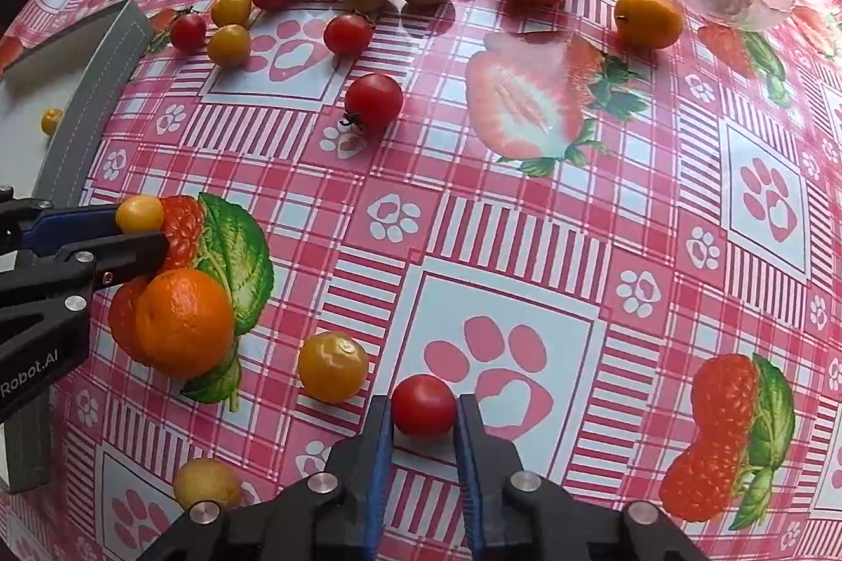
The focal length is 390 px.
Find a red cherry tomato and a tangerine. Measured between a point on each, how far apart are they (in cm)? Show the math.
Red cherry tomato: at (421, 402), depth ~ 11.4 cm
Tangerine: at (185, 310), depth ~ 11.4 cm
Gap across the image ~ 8.4 cm
Depth gap = 11.4 - 11.4 = 0.0 cm
Total distance = sqrt(gap across the image**2 + depth gap**2) = sqrt(8.4**2 + 0.0**2) = 8.4 cm
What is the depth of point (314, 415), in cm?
13.6
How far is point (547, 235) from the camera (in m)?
0.137
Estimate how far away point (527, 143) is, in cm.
14.1
